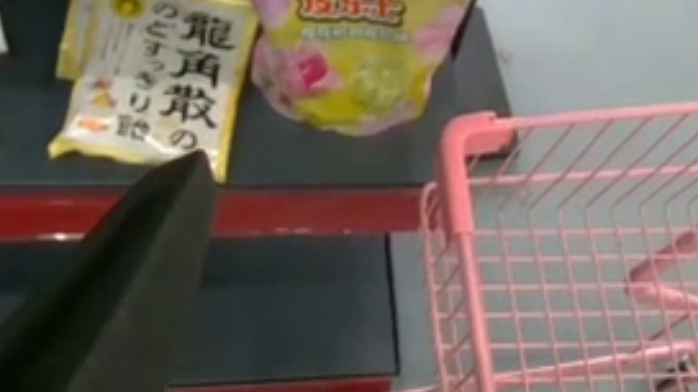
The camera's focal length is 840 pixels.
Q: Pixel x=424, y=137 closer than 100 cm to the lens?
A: Yes.
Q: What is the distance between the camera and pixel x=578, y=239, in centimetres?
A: 124.6 cm.
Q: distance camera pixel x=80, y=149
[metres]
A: 0.680 m.
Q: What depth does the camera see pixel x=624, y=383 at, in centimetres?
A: 113.2 cm.
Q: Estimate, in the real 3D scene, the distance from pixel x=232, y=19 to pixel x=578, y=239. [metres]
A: 0.707 m.
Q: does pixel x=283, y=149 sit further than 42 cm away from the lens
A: Yes.
